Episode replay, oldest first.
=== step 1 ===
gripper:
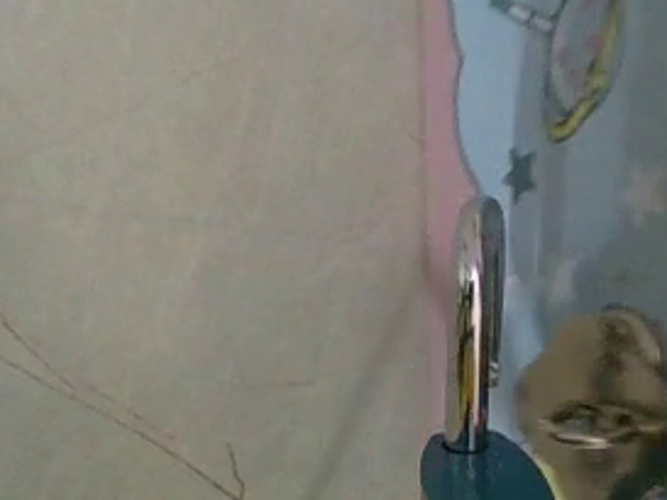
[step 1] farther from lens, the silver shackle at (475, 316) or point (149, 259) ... Point (149, 259)
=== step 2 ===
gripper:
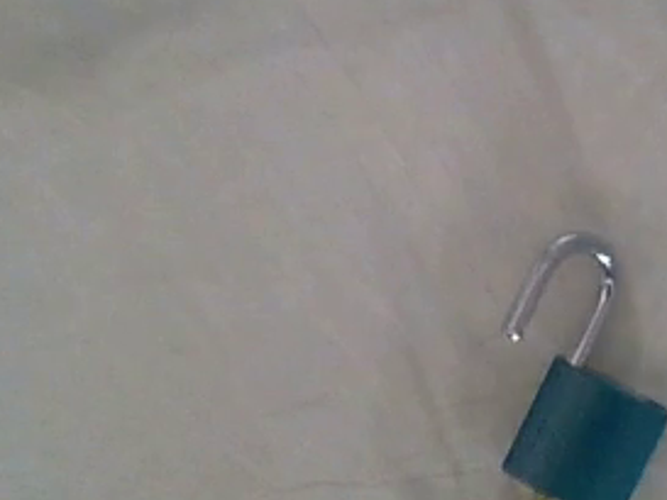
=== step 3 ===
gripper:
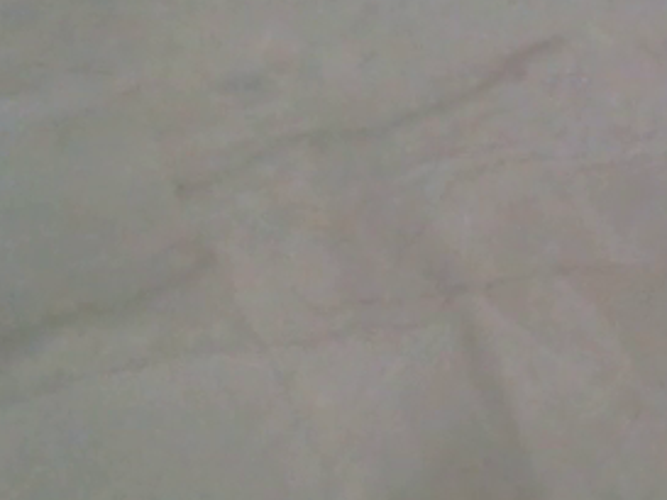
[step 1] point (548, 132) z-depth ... 107mm
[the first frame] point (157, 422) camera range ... 123mm
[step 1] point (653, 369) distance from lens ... 90mm
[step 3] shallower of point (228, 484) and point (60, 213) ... Point (228, 484)
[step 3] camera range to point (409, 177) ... 204mm
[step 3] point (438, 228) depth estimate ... 193mm
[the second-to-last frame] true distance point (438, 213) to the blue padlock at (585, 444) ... 53mm
